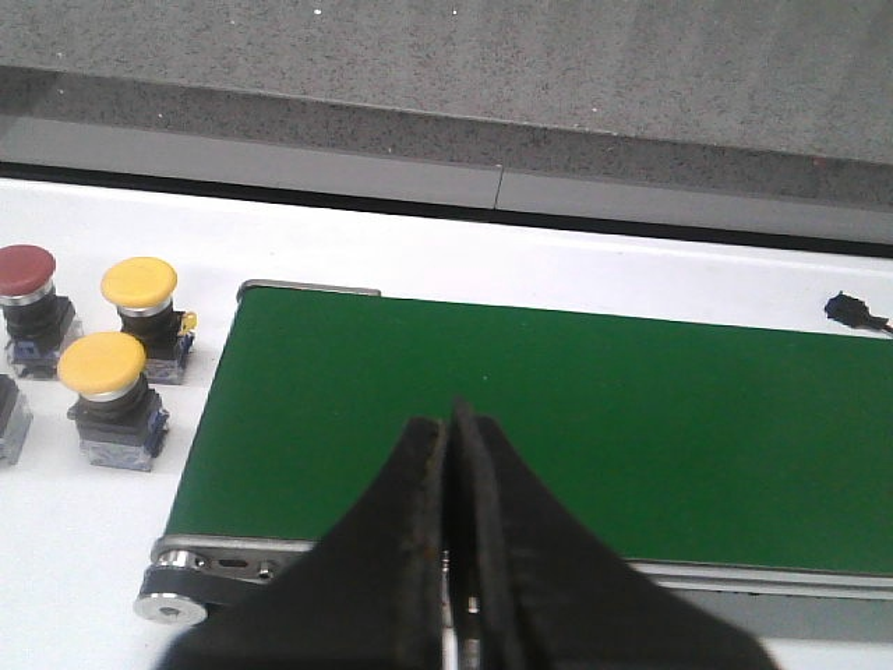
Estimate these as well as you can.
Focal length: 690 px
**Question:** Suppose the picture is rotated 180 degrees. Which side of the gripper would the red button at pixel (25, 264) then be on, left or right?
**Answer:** Right

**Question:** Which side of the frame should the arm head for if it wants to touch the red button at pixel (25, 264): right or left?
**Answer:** Left

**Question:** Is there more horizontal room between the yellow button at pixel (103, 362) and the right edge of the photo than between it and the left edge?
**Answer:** Yes

